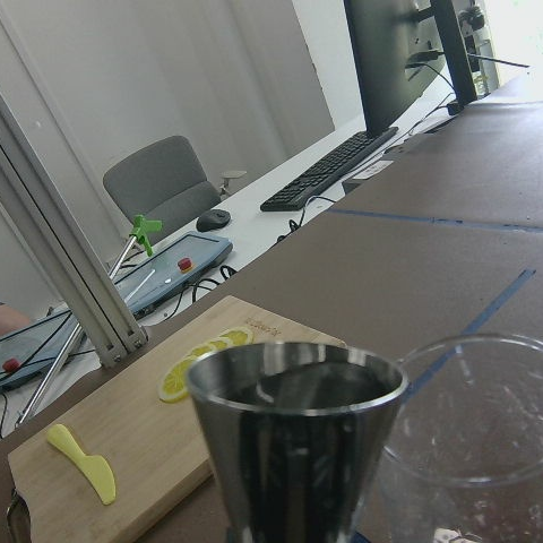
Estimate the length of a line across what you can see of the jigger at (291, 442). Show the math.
Physical size ≈ 5.8 cm
Edges: (206, 442), (382, 442)
Size in the image = 382 − 206 = 176 px
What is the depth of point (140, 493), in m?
0.451
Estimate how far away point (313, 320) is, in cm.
60.4
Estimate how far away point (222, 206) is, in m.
1.523
